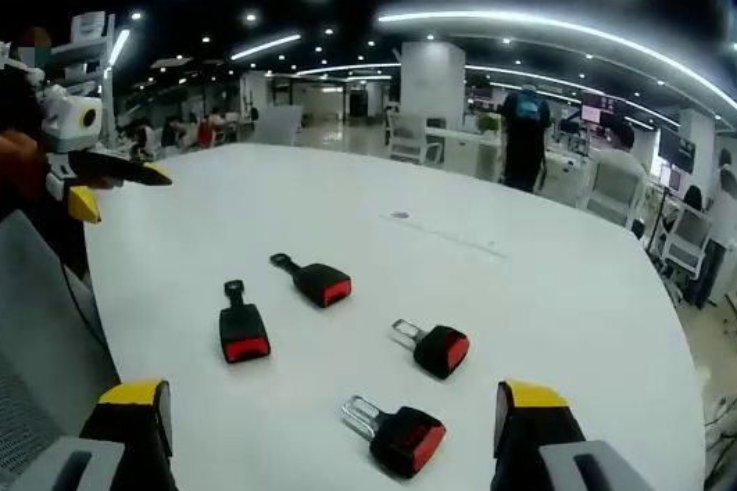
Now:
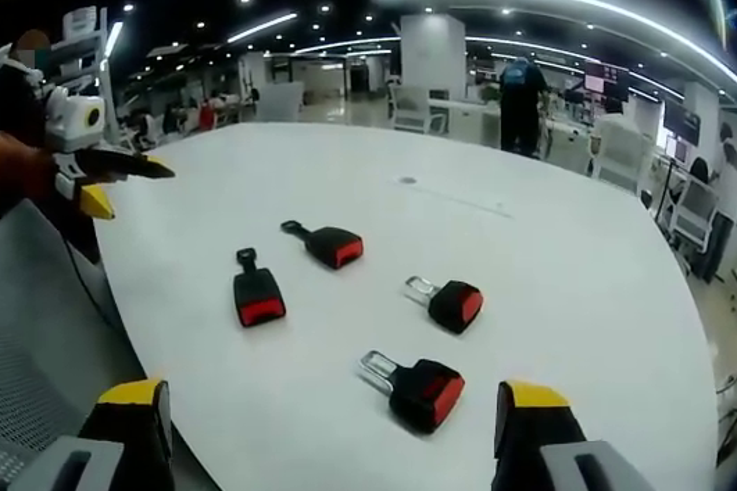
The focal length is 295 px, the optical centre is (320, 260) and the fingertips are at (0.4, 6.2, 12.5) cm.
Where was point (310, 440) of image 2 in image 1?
[291, 481]
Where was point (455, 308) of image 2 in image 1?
[441, 355]
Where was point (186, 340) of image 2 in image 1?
[171, 371]
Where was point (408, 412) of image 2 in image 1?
[389, 458]
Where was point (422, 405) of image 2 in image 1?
[402, 453]
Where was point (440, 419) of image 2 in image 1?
[419, 466]
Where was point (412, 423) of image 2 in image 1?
[392, 469]
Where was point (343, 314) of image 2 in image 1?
[328, 356]
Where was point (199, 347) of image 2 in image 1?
[183, 380]
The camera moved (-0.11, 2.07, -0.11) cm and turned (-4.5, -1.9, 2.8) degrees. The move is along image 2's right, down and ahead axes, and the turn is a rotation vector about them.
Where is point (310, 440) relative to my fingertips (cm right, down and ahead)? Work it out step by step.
In image 1: (291, 481)
Lens distortion: too large to triangulate
Depth ≈ 20.5 cm
Right of the camera ≈ -0.8 cm
Down from the camera ≈ 14.5 cm
Offset = (right, down, depth) - fingertips = (-0.8, 14.5, 20.5) - (0.4, 6.2, 12.5) = (-1.2, 8.3, 8.0) cm
Between the fingers? no
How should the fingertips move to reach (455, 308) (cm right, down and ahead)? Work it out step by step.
In image 1: (441, 355)
Lens distortion: too large to triangulate
Depth ≈ 27.6 cm
Right of the camera ≈ 13.8 cm
Down from the camera ≈ 4.9 cm
Offset = (right, down, depth) - fingertips = (13.8, 4.9, 27.6) - (0.4, 6.2, 12.5) = (13.4, -1.3, 15.1) cm
Between the fingers? no
